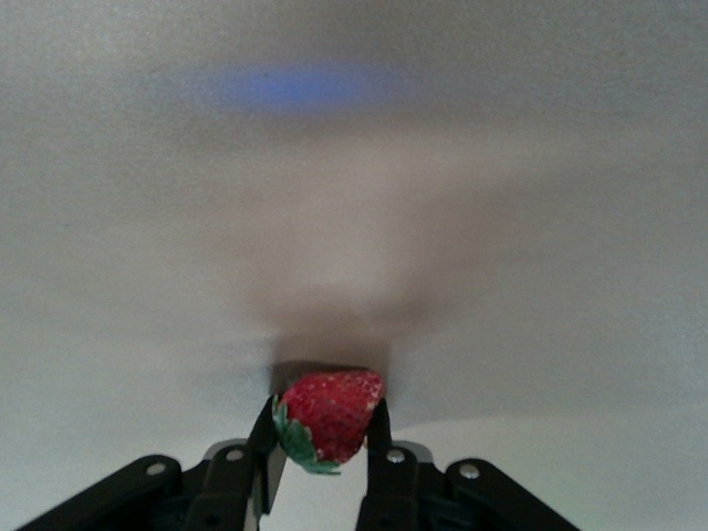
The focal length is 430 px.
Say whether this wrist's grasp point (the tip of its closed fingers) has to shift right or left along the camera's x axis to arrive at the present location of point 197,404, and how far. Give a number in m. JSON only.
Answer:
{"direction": "left", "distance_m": 0.048}

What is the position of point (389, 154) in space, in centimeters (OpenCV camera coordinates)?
(0.8, -2.8, 10.5)

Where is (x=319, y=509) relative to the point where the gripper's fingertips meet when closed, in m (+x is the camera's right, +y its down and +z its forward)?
(-0.007, 0.052, 0.033)

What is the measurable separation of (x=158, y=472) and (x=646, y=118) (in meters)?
0.148

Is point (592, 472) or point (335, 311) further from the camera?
point (592, 472)

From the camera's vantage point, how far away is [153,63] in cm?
9.3

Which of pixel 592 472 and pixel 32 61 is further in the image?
pixel 592 472

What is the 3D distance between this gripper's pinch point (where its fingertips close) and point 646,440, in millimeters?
126

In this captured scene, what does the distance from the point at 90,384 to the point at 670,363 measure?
20.1 centimetres

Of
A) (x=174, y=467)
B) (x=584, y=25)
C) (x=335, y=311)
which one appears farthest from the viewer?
(x=335, y=311)

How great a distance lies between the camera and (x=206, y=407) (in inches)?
6.17

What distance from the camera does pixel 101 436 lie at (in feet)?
0.548

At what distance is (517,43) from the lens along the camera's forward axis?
0.091 m

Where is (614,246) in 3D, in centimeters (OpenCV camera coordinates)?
(7.2, -0.6, 11.9)

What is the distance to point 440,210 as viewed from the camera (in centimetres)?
11.3

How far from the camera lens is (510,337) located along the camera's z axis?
0.138 meters

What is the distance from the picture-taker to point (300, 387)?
13.6 cm

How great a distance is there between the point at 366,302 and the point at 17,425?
146 millimetres

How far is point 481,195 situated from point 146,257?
0.308ft

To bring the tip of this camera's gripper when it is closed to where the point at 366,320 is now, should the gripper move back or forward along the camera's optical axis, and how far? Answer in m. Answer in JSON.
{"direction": "back", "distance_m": 0.030}

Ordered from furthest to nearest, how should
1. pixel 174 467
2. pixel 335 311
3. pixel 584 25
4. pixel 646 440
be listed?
pixel 646 440 > pixel 335 311 > pixel 174 467 > pixel 584 25

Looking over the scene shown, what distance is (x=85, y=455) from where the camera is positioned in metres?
0.173

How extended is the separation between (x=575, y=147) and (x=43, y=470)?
0.232 m

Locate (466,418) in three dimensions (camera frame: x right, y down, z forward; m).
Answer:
(0.041, 0.057, 0.160)

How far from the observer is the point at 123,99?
9.7cm

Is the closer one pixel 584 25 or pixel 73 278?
pixel 584 25
